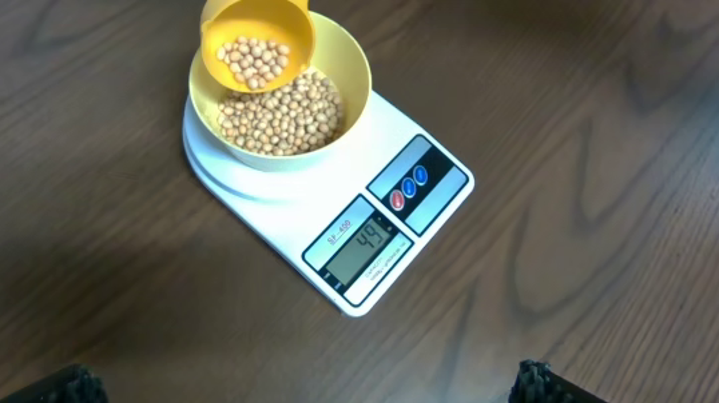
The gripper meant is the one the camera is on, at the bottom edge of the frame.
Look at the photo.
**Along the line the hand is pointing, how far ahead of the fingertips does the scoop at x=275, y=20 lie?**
The gripper's remaining advance to be level with the scoop at x=275, y=20 is 23.1 cm.

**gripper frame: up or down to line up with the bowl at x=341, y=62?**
For pointing at the bowl at x=341, y=62, the required vertical shift in the gripper frame is up.

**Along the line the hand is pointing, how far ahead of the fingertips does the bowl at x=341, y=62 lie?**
The gripper's remaining advance to be level with the bowl at x=341, y=62 is 26.5 cm.

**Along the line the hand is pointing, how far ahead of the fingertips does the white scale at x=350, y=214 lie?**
The gripper's remaining advance to be level with the white scale at x=350, y=214 is 22.6 cm.

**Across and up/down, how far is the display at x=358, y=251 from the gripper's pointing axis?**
The sideways and vertical offset from the gripper's axis to the display at x=358, y=251 is 3.5 cm right and 7.3 cm down.

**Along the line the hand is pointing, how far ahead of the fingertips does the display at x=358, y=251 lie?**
The gripper's remaining advance to be level with the display at x=358, y=251 is 20.8 cm.

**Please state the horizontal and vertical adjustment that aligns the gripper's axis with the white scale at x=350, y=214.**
Aligning the claw with the white scale at x=350, y=214 in the tool frame takes 3.0 cm right and 5.1 cm down.

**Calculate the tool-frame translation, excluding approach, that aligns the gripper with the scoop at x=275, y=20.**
The in-plane displacement from the gripper axis to the scoop at x=275, y=20 amounts to 2.1 cm left and 7.7 cm up.

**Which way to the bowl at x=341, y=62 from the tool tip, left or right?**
The side of the gripper that the bowl at x=341, y=62 is on is the right.

